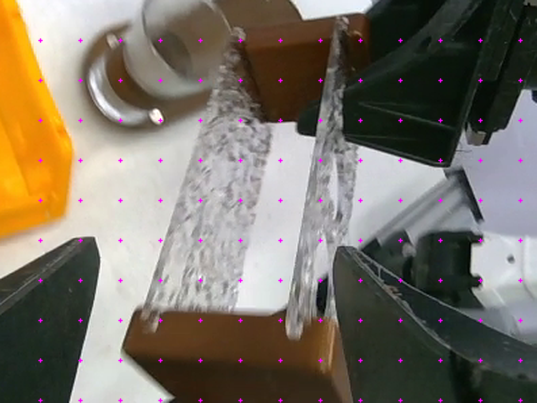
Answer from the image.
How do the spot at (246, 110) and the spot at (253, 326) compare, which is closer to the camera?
The spot at (253, 326).

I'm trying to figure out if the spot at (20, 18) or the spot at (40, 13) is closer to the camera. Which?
The spot at (20, 18).

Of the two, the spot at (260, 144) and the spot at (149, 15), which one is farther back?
The spot at (149, 15).

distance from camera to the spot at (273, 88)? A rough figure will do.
12 inches.

